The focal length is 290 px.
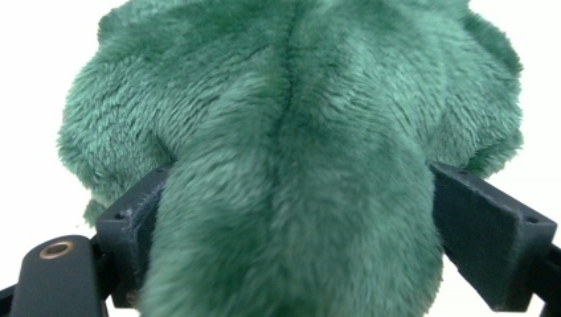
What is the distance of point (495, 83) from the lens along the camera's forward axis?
10.8 centimetres

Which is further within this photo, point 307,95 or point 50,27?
point 50,27

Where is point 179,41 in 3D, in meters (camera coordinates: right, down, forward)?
(-0.034, -0.039, 0.096)

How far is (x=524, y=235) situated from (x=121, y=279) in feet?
0.31

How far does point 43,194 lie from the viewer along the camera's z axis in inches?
4.99

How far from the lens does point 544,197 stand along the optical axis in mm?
123

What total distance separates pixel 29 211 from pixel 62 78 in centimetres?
6.8

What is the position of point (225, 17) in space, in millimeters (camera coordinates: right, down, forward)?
(-18, -47, 96)

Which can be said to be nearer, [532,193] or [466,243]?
[466,243]

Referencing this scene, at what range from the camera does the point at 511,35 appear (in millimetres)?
151

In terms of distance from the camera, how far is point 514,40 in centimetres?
14.9

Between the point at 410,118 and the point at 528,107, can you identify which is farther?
the point at 528,107

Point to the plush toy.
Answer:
(298, 132)

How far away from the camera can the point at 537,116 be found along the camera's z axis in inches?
5.33

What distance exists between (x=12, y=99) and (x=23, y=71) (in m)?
0.02

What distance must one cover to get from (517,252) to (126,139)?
0.374ft

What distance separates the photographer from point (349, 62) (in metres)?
0.09

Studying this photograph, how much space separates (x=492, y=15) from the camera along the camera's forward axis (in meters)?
0.15
